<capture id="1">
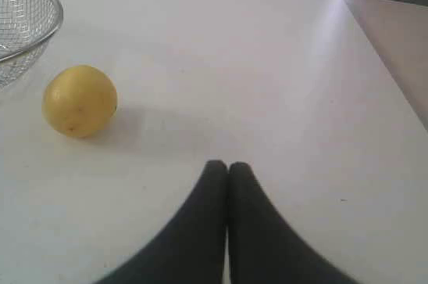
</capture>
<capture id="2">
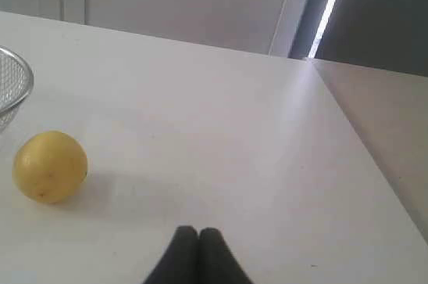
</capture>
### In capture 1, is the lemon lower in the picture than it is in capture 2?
No.

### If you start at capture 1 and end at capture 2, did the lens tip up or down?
Up.

